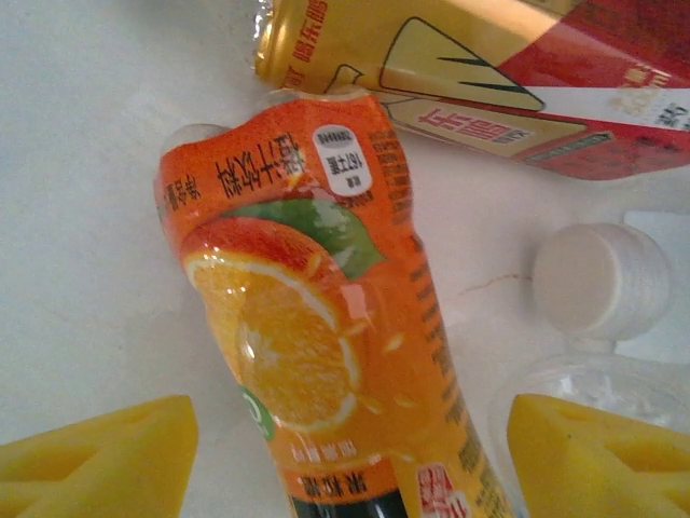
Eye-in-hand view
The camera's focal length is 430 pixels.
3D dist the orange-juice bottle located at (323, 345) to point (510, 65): 8.0 centimeters.
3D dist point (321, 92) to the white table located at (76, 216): 8.4 centimeters.
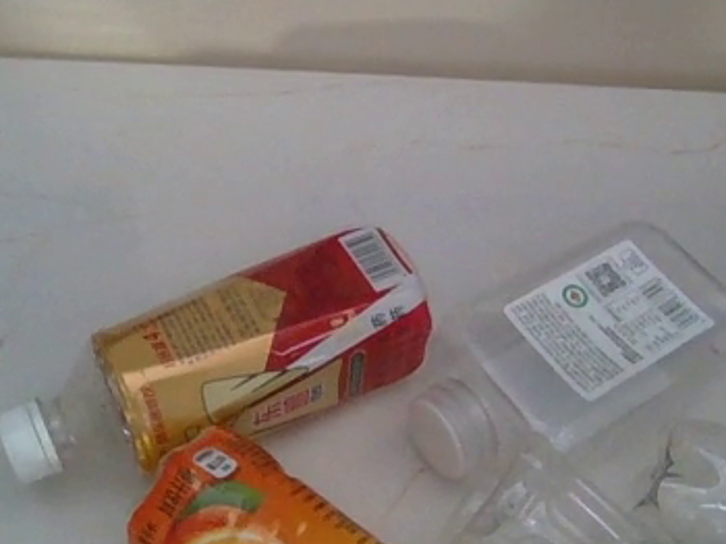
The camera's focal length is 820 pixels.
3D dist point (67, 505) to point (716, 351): 30.0 centimeters.
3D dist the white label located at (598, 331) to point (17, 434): 24.9 centimeters.
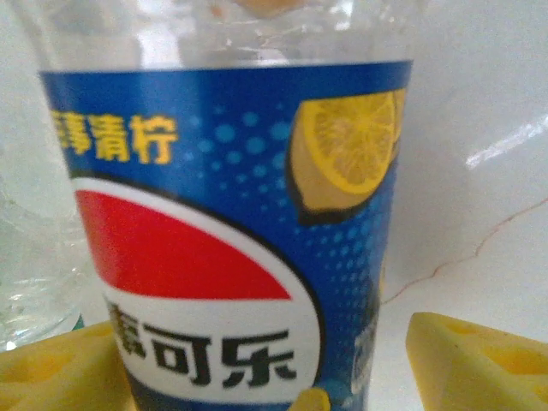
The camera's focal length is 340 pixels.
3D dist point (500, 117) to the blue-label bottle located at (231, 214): 7.5 centimeters.
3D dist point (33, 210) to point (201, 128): 11.1 centimeters.
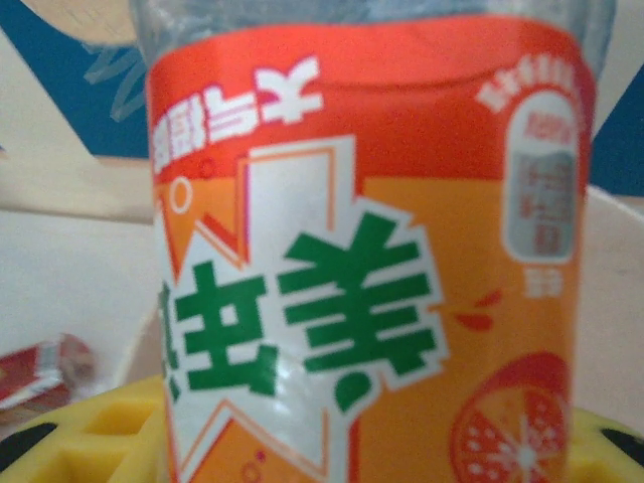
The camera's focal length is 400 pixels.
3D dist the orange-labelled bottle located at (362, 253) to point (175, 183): 3.1 centimeters.
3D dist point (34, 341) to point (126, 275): 13.0 centimeters.
